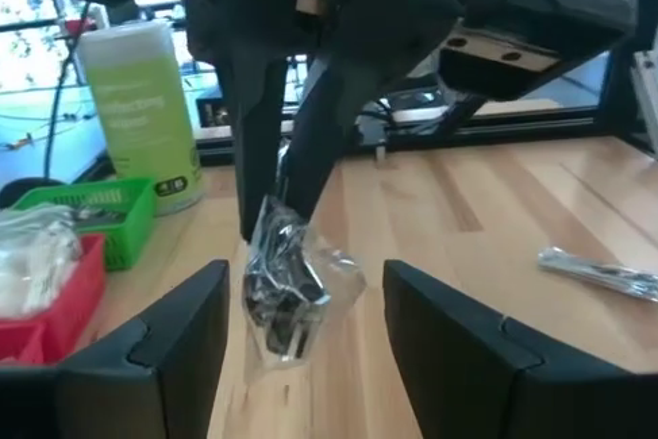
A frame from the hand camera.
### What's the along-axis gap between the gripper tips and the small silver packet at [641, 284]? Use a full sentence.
The approach-axis offset between the TCP and the small silver packet at [641, 284] is 18.7 centimeters.

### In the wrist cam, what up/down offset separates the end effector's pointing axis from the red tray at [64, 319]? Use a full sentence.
The up/down offset of the red tray at [64, 319] from the tool axis, in the gripper frame, is 14.0 centimeters down.

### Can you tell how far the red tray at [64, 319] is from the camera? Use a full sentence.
The picture puts the red tray at [64, 319] at a depth of 32.6 centimeters.

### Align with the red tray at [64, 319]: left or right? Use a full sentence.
With respect to the fingers, the red tray at [64, 319] is located on the left.

